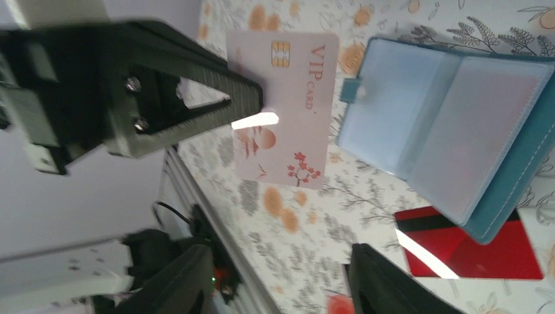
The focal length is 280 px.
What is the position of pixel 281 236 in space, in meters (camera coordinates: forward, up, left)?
(0.367, -0.100, -0.004)

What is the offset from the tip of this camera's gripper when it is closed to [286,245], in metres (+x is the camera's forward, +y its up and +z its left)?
(0.263, -0.076, -0.008)

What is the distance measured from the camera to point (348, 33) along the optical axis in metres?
0.271

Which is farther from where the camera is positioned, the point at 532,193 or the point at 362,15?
the point at 362,15

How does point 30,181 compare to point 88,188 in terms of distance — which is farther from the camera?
point 88,188

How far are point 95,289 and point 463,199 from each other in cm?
44.3

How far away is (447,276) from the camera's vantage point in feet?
0.687

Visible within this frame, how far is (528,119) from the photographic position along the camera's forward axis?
0.144 meters

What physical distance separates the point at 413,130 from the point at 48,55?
219mm

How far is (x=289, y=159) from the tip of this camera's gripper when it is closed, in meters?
0.066

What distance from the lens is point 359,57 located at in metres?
0.263

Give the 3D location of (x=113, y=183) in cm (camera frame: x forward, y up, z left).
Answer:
(68.4, -5.9, 40.5)

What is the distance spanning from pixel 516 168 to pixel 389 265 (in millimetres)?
124

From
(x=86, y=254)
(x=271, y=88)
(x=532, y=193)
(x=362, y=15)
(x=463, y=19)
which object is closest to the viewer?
(x=271, y=88)

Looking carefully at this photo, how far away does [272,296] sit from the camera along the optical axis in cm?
38.9

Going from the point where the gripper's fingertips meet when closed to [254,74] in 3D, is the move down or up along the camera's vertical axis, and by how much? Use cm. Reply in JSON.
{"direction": "up", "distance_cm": 7.6}

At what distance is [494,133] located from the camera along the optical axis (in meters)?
0.157

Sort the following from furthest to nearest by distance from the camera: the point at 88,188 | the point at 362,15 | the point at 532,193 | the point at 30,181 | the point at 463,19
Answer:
the point at 88,188, the point at 30,181, the point at 362,15, the point at 463,19, the point at 532,193

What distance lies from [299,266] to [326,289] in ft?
0.148

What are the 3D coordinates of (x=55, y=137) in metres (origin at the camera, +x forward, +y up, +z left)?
(0.121, 0.010, 0.097)

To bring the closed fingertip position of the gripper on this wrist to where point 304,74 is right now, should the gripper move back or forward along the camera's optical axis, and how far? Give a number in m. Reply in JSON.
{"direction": "forward", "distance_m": 0.035}

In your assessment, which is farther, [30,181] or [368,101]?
[30,181]

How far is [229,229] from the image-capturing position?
1.573ft

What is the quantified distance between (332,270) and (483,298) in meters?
0.139

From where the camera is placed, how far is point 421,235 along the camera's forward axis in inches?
8.83

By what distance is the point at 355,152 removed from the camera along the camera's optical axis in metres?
0.249

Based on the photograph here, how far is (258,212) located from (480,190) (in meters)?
0.291
